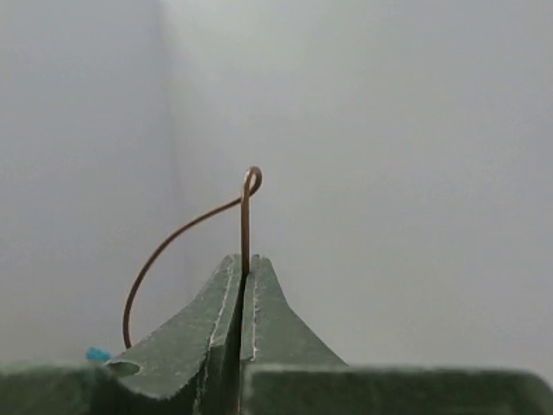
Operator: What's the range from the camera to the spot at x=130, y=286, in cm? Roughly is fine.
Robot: 111 cm
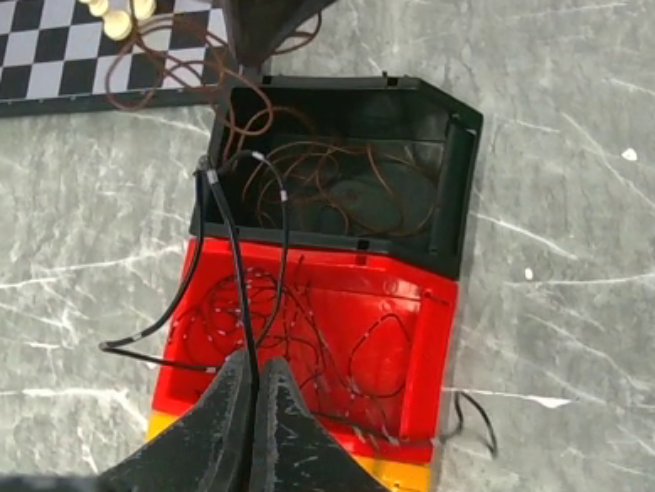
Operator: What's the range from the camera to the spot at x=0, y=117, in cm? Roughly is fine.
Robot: 61 cm
